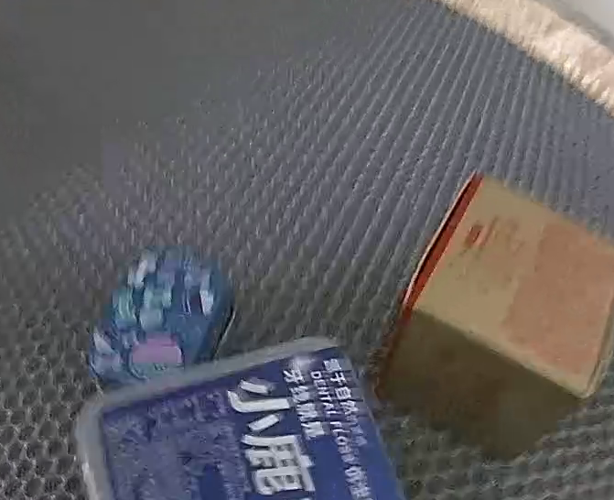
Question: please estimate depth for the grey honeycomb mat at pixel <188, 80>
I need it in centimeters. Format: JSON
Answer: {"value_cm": 23.8}

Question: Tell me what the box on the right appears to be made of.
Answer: It appears to be made of cardboard.

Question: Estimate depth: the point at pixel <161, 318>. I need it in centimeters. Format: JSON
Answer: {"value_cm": 14.0}

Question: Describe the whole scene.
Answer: Three items sit on a grey surface with a honeycomb-like texture. A tan box with a red edge is on the right, a blue dental floss container with white Chinese characters is at the bottom, and a small rounded blue patterned object lies behind the container. A pale, shiny strip crosses the top right corner.

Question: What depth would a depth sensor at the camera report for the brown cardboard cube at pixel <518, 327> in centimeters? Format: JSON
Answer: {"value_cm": 11.2}

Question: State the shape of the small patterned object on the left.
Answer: It is a rounded oval.

